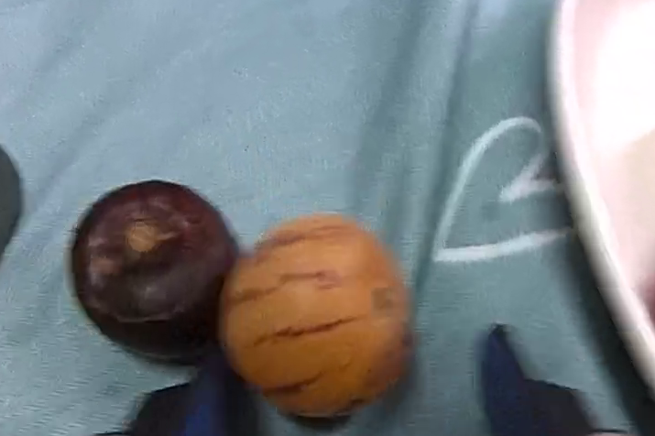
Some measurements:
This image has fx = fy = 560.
Input: Cutting the photo along a vertical line between the tan striped melon-like fruit seen at 312,328 and the dark purple fruit seen at 154,249, which half, left or right, would the dark purple fruit seen at 154,249 end up in?
Output: left
Input: Say someone nudges the dark purple fruit seen at 154,249 straight away from the middle of the picture. Would it slide right or left?
Output: left
Input: If detections are sorted by top-left-origin y in descending order, which comes first, the tan striped melon-like fruit seen at 312,328 or the dark purple fruit seen at 154,249?
Output: the tan striped melon-like fruit
